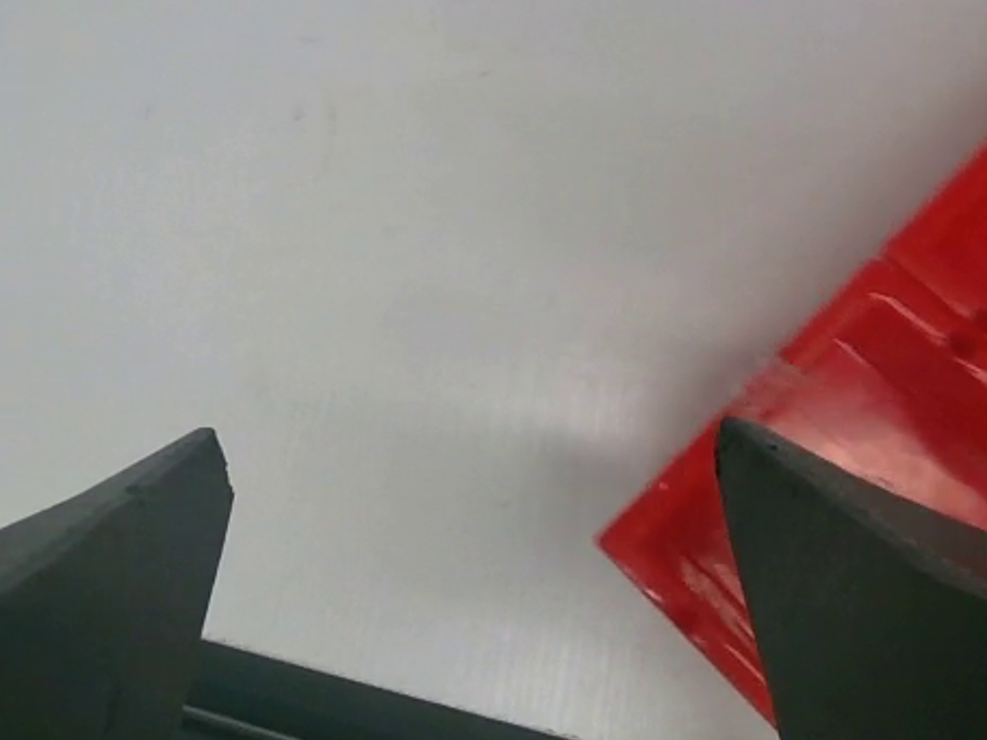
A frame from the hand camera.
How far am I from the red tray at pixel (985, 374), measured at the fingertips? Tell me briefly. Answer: Around 16.7 centimetres to the red tray.
